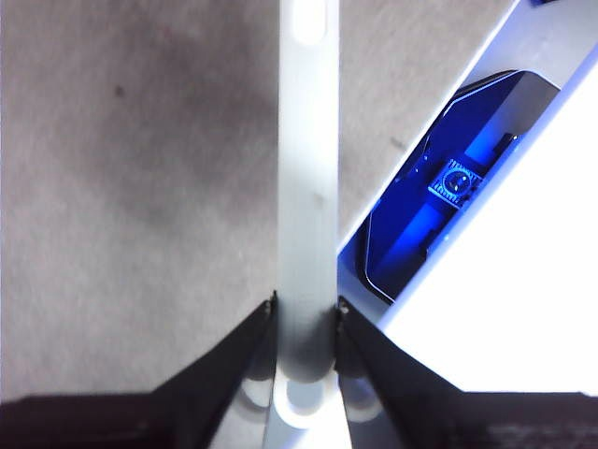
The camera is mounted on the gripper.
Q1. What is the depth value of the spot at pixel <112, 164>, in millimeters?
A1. 245

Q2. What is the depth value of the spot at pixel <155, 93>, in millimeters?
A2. 239

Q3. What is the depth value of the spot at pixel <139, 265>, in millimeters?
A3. 250

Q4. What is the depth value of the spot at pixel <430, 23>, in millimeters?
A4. 225

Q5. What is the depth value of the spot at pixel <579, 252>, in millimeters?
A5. 235

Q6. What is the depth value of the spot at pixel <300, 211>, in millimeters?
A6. 116

